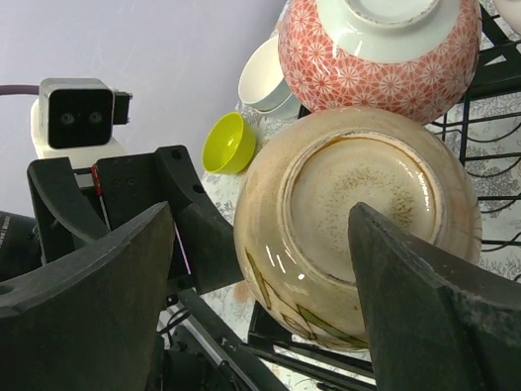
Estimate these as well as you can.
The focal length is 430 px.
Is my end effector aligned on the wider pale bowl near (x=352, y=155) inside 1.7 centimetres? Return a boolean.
False

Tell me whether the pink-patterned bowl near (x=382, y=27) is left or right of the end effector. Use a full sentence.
The lateral correction needed for the pink-patterned bowl near (x=382, y=27) is to the right.

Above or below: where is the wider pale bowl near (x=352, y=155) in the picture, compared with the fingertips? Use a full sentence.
The wider pale bowl near (x=352, y=155) appears above the fingertips in the picture.

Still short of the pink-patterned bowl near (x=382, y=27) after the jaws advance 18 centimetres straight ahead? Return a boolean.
False

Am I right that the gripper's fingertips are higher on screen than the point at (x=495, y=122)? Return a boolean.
False.

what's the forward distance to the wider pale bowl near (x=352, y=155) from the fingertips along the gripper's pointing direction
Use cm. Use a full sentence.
In the pointing direction, the distance still to close between the jaws and the wider pale bowl near (x=352, y=155) is 2.8 centimetres.

